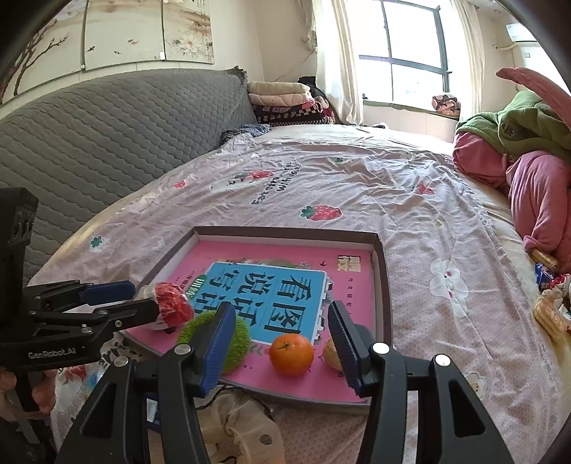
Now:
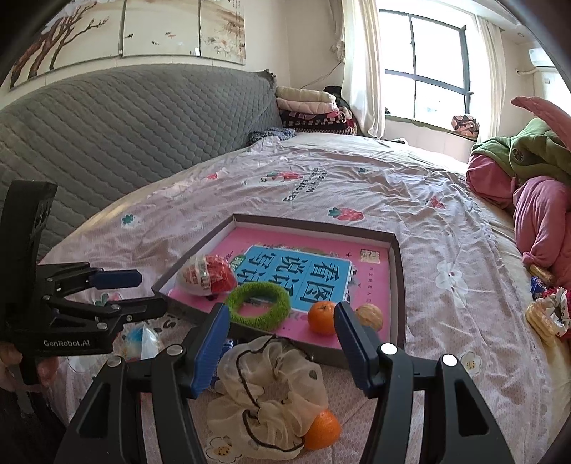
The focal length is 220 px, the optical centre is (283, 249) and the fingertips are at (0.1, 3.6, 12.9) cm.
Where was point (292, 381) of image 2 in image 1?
[245, 443]
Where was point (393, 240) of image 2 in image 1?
[375, 241]
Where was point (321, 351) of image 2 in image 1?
[283, 400]
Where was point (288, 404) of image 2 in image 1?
out of view
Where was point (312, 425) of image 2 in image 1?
out of view
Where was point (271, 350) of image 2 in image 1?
[221, 404]
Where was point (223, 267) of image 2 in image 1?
[175, 297]
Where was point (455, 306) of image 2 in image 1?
[454, 316]
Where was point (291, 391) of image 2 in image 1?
[244, 454]
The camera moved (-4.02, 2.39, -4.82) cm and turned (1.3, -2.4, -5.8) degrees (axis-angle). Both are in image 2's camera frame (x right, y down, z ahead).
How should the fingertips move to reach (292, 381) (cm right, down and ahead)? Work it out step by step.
In image 1: (245, 443)
Lens distortion: too large to triangulate
Depth ≈ 13.7 cm
Right of the camera ≈ 0.6 cm
Down from the camera ≈ 9.4 cm
From the fingertips = (right, down, depth) - fingertips = (0.6, 9.4, 13.7) - (0.1, 3.6, 12.9) = (0.5, 5.8, 0.8) cm
Between the fingers? no
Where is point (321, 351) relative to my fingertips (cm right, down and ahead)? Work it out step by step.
In image 1: (283, 400)
Lens distortion: too large to triangulate
Depth ≈ 18.4 cm
Right of the camera ≈ 3.4 cm
Down from the camera ≈ 9.3 cm
From the fingertips = (right, down, depth) - fingertips = (3.4, 9.3, 18.4) - (0.1, 3.6, 12.9) = (3.3, 5.7, 5.5) cm
Between the fingers? no
